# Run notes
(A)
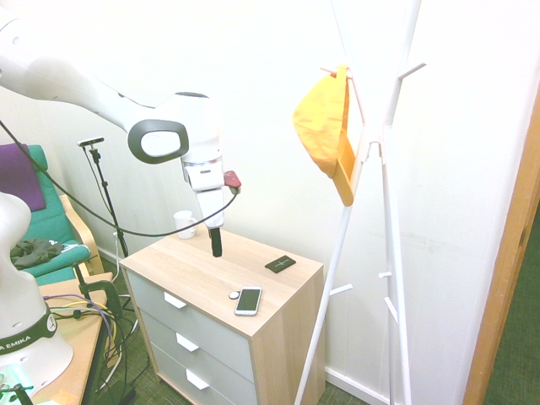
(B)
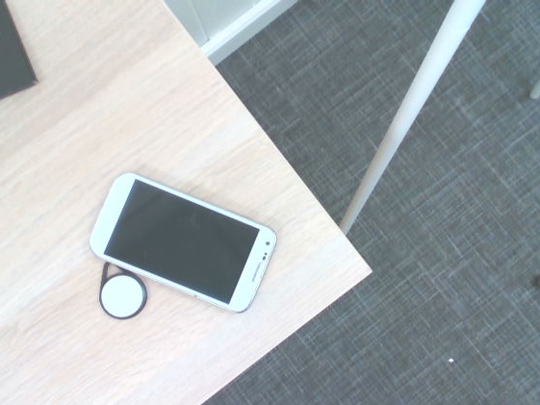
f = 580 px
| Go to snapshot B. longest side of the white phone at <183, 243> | 5.2 inches |
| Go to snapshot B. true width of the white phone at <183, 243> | 2.7 inches |
